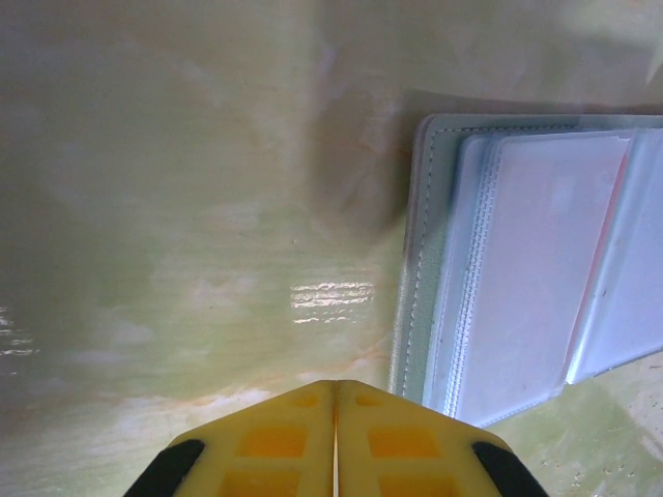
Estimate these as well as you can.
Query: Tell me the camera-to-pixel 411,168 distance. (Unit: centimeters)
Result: About 9.9 cm.
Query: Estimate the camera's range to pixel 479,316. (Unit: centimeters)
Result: About 11.7 cm.
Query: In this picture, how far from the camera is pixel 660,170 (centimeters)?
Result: About 13.2 cm.
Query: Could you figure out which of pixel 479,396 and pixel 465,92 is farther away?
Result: Pixel 479,396.
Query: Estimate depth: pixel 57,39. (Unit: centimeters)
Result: About 6.4 cm.
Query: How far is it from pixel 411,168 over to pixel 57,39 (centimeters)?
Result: About 7.3 cm.
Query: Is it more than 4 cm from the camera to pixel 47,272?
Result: Yes.
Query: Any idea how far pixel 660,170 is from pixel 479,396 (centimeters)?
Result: About 9.5 cm.
